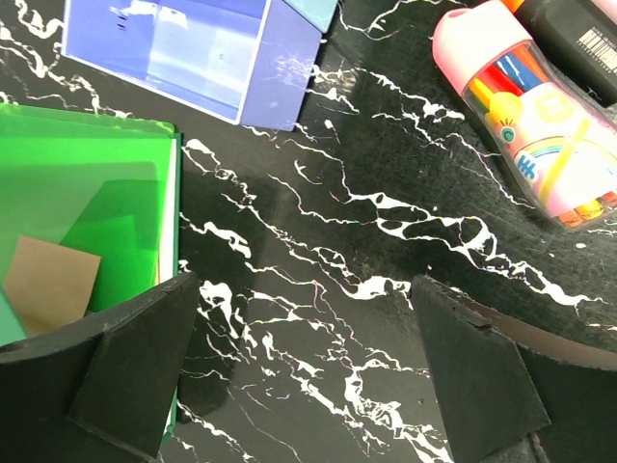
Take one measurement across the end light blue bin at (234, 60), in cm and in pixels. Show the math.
Physical size ≈ 18.1 cm
Edges: (62, 38), (310, 68)
Size in the image = √((310 − 62)² + (68 − 38)²) = 250 px
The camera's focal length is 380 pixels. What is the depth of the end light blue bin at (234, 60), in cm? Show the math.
Depth = focal length × physical size / size in the image = 380 × 18.1 / 250 = 27.5 cm
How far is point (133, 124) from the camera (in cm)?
35.3
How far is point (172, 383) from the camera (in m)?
0.12
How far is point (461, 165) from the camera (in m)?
0.24
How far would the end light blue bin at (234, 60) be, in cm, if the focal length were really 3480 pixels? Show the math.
Depth = focal length × physical size / size in the image = 3480 × 18.1 / 250 = 252.0 cm
